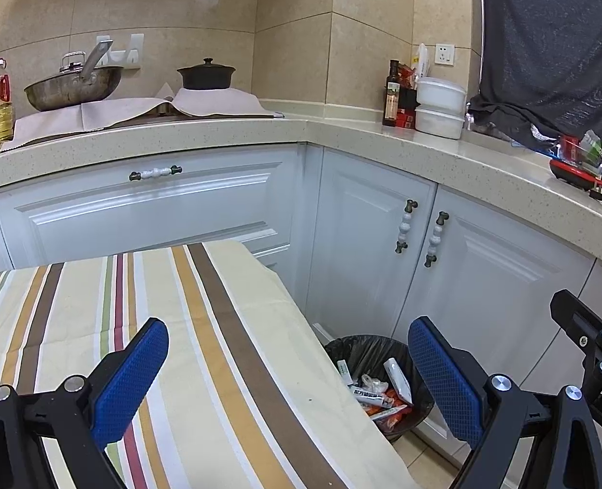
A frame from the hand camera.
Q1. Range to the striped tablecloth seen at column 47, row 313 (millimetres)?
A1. 314 mm, roughly.

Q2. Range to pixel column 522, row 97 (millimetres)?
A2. 744 mm, roughly.

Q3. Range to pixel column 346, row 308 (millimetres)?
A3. 834 mm, roughly.

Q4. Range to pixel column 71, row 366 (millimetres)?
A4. 253 mm, roughly.

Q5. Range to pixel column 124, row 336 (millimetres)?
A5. 316 mm, roughly.

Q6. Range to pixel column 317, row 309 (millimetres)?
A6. 952 mm, roughly.

